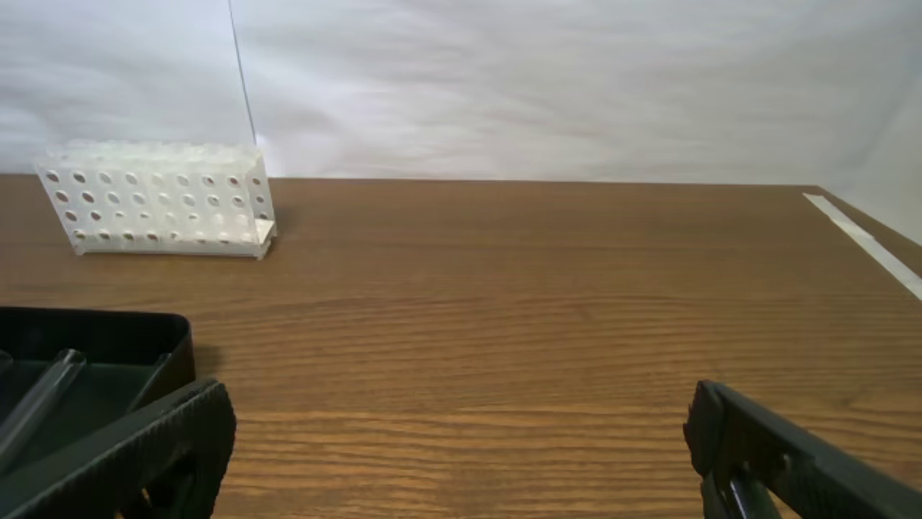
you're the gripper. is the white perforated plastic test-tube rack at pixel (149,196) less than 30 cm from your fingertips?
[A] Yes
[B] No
B
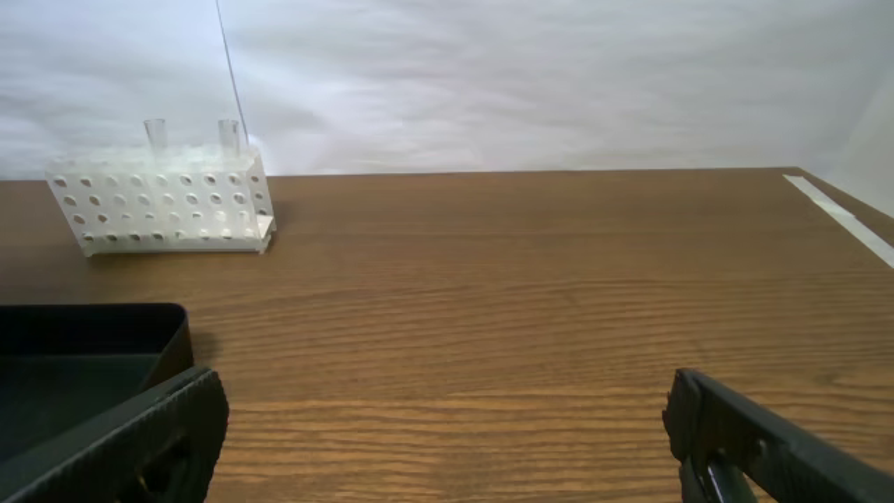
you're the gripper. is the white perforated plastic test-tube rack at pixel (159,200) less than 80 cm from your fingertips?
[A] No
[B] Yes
B
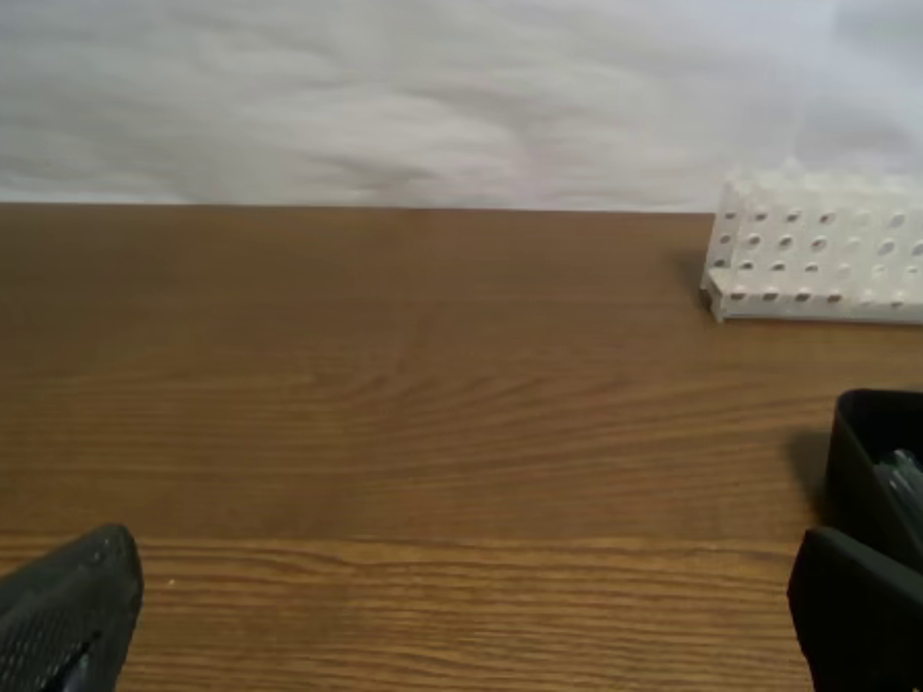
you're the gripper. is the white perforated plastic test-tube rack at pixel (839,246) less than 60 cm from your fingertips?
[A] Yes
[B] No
A
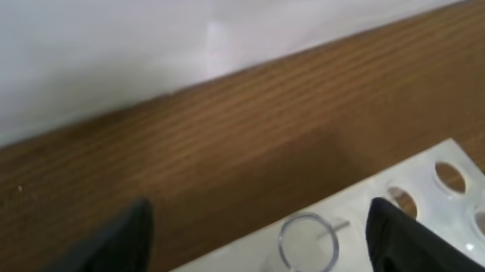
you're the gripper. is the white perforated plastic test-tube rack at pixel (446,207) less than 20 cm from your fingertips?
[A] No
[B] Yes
B
